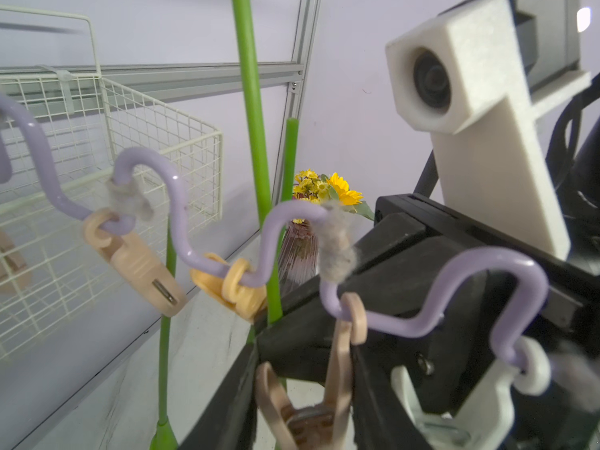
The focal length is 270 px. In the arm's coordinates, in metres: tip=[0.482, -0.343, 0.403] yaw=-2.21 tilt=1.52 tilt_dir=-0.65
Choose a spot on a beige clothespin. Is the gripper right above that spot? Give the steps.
Beige clothespin: at (338, 344)
Where the gripper would land: (307, 358)
Error right in the picture ≈ 0.006 m
Error up in the picture ≈ -0.007 m, after correcting for the viewing angle (in raw pixels, the point is above the landing spot)
Picture right, in the arm's axes = (cos(yaw), sin(yaw)) = (cos(-2.21), sin(-2.21)) = (-0.597, -0.803)
Picture up, in the arm's axes = (-sin(yaw), cos(yaw)) = (0.803, -0.597)
Move = error right × picture right + error up × picture up = 0.006 × (-0.597, -0.803) + (-0.007) × (0.803, -0.597) = (-0.009, -0.001) m
New position = tip + move = (0.482, -0.343) + (-0.009, -0.001) = (0.473, -0.344) m
Distance to move = √((-0.009)² + (-0.001)²) = 0.009 m
Lined up (within 0.02 m)? 0.009 < 0.02, so yes
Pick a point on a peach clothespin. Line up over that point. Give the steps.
Peach clothespin: at (338, 368)
Where the gripper would land: (307, 358)
Error right in the picture ≈ 0.007 m
Error up in the picture ≈ -0.011 m
Picture right, in the arm's axes = (cos(yaw), sin(yaw)) = (cos(-2.21), sin(-2.21)) = (-0.597, -0.803)
Picture up, in the arm's axes = (-sin(yaw), cos(yaw)) = (0.803, -0.597)
Move = error right × picture right + error up × picture up = 0.007 × (-0.597, -0.803) + (-0.011) × (0.803, -0.597) = (-0.013, 0.001) m
New position = tip + move = (0.482, -0.343) + (-0.013, 0.001) = (0.469, -0.342) m
Distance to move = √((-0.013)² + 0.001²) = 0.013 m
Lined up before the move (within 0.02 m)? 0.013 < 0.02, so yes
